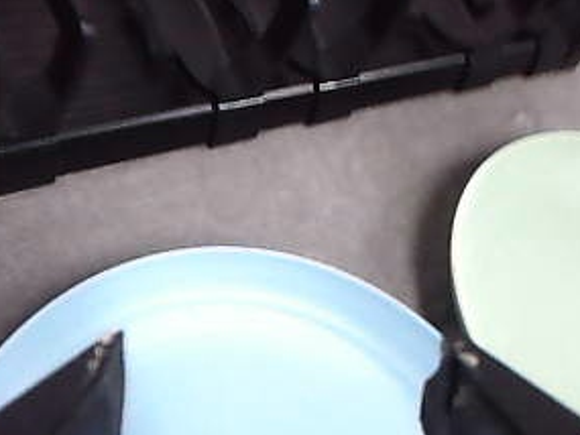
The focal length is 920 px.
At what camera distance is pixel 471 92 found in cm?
47.9

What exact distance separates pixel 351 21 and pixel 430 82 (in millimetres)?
63

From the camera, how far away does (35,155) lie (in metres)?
0.344

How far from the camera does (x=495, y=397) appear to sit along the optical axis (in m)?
0.109

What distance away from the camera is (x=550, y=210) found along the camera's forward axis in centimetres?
44.1

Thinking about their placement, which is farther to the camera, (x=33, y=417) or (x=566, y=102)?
(x=566, y=102)

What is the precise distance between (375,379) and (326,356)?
0.020 m

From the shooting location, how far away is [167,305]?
335mm

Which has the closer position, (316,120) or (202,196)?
(202,196)

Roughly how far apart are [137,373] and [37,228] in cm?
6.8

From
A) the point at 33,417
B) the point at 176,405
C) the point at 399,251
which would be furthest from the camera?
the point at 399,251

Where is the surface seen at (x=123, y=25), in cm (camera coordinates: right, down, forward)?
(-7.4, -8.5, 40.4)

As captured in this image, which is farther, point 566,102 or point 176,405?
point 566,102

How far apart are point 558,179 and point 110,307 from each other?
23.4 centimetres

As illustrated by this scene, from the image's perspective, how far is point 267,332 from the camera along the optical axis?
0.352m

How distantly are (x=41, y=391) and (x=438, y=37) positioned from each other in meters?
0.377

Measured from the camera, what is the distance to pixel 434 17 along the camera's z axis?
462 millimetres

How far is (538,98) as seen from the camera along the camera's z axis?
49.7cm

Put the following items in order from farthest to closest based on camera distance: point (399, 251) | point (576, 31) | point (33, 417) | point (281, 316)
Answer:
point (576, 31) > point (399, 251) > point (281, 316) > point (33, 417)

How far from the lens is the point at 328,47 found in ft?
1.326

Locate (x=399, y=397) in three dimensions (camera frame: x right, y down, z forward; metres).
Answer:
(0.041, 0.067, 0.349)

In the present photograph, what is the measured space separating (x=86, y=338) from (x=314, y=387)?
87 mm

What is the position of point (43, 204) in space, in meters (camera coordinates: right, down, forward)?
(-0.094, -0.005, 0.353)
